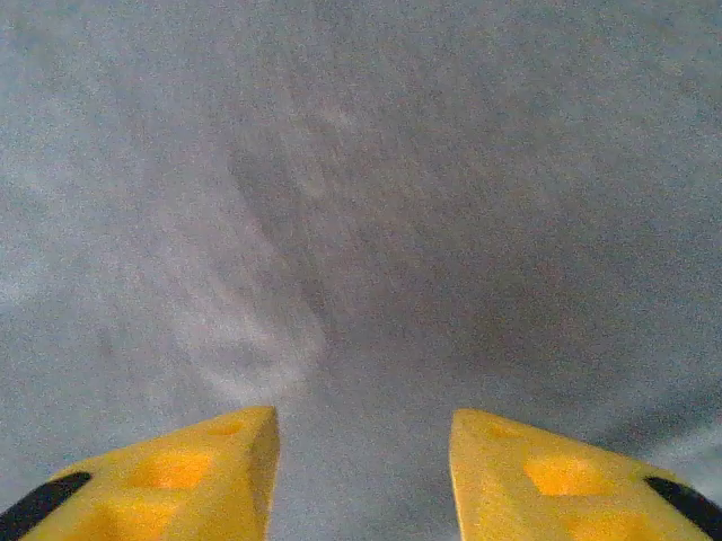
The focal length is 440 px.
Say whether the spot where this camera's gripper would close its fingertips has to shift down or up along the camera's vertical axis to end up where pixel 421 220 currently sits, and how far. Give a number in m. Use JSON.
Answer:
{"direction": "up", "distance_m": 0.044}

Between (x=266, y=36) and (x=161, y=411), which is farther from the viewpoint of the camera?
(x=161, y=411)

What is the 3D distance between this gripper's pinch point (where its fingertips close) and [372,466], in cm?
3.8

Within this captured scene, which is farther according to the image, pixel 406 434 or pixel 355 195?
pixel 406 434

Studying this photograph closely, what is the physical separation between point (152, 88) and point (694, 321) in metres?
0.12

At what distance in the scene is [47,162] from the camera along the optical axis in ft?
0.37

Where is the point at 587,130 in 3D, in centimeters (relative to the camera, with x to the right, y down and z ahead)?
(4.2, -2.6, 8.0)

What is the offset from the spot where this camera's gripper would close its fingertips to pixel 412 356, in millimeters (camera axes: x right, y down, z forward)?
(12, -13, 14)

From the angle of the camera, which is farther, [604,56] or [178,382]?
[178,382]

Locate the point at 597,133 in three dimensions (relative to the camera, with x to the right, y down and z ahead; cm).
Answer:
(4.3, -2.5, 8.0)

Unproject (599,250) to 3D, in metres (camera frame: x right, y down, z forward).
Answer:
(0.048, -0.004, 0.088)

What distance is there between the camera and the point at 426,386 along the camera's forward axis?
110mm

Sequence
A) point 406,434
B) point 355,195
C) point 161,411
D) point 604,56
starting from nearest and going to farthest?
point 604,56 → point 355,195 → point 406,434 → point 161,411

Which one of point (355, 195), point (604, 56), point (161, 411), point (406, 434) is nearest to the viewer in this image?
point (604, 56)

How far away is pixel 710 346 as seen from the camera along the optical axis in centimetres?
8.9

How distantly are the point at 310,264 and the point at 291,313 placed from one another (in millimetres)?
15

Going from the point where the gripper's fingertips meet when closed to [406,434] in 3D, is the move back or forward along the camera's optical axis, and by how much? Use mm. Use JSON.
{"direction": "forward", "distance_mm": 24}

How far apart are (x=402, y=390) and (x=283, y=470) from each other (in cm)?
5.2

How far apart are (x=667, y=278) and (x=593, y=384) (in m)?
0.03

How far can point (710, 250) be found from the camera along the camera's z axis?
0.271ft

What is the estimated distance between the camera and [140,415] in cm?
14.2

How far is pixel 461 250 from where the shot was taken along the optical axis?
9.5cm

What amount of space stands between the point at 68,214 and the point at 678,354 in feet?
0.49

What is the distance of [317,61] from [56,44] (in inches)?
2.44

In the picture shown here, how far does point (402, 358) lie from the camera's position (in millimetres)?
109

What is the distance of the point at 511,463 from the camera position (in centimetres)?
6.8

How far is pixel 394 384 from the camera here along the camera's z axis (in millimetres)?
112
